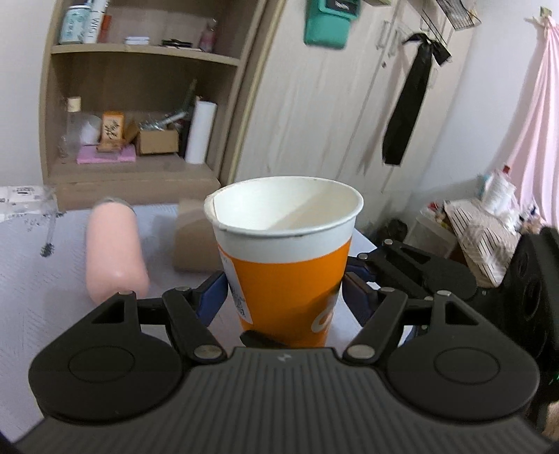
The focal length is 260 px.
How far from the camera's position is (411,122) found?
2.424 feet

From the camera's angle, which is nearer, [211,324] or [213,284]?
[213,284]

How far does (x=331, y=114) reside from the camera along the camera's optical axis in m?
0.709

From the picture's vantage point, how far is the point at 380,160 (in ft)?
3.211

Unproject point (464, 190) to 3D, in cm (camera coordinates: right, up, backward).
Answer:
(95.2, 12.8, -112.3)

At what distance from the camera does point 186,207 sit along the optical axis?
0.795ft

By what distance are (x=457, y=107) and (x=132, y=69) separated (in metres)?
1.498

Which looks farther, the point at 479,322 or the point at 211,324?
the point at 211,324

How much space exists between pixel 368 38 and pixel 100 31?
2.352ft

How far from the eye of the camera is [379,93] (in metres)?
0.757

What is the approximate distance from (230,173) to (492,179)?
86.5 cm

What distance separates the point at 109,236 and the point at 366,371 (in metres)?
0.227

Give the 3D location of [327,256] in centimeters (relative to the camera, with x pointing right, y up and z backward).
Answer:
(1.9, -1.8, -10.8)

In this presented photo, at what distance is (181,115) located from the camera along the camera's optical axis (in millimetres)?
734

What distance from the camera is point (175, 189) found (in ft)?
2.046

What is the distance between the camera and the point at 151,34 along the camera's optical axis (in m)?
0.577
